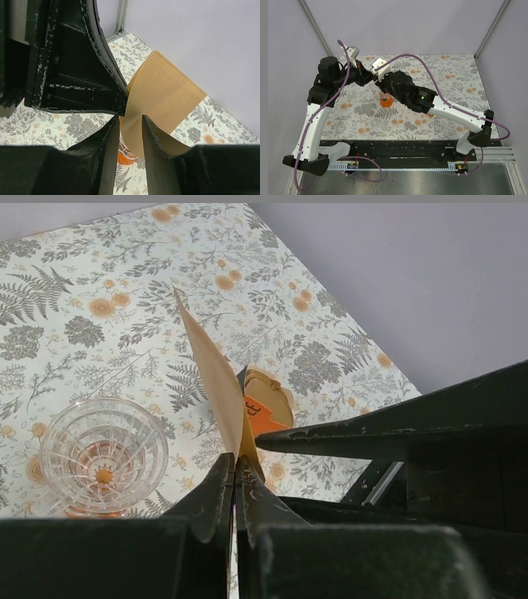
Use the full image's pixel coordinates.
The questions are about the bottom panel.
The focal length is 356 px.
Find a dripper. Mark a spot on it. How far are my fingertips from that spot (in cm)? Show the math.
Where the fingertips would meet: at (233, 461), depth ≈ 14.9 cm
Dripper: at (102, 458), depth ≈ 36.6 cm
Forward = object depth − fingertip depth = 36.6 − 14.9 = 21.7 cm
Right of the fingertips ≈ -13.8 cm
Down from the fingertips ≈ 2.5 cm
Straight-line distance = √(forward² + right² + down²) = √(21.7² + (-13.8)² + 2.5²) = 25.8 cm
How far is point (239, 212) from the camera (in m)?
0.861
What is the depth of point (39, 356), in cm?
53.1
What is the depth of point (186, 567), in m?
0.042
